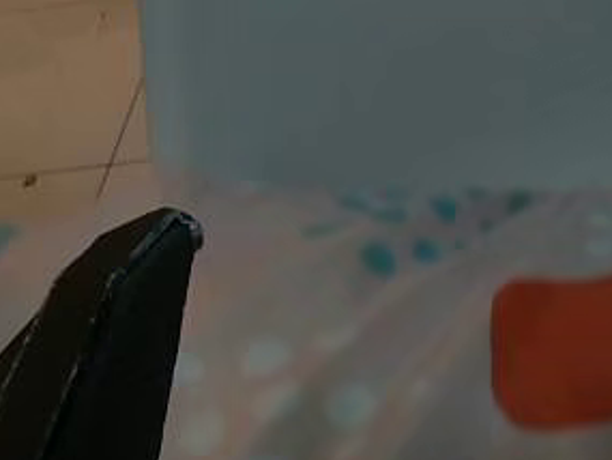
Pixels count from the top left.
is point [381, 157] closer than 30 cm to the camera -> Nope
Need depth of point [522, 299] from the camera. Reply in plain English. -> The distance between the lens and point [522, 299] is 27.6 cm.
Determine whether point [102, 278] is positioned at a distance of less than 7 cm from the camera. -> Nope
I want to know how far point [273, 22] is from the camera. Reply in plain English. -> Point [273, 22] has a depth from the camera of 35.3 cm.
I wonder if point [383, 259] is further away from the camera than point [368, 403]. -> Yep
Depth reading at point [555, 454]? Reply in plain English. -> The camera is separated from point [555, 454] by 22.8 cm.
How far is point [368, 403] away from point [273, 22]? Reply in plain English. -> The distance of point [368, 403] from point [273, 22] is about 17.0 cm.
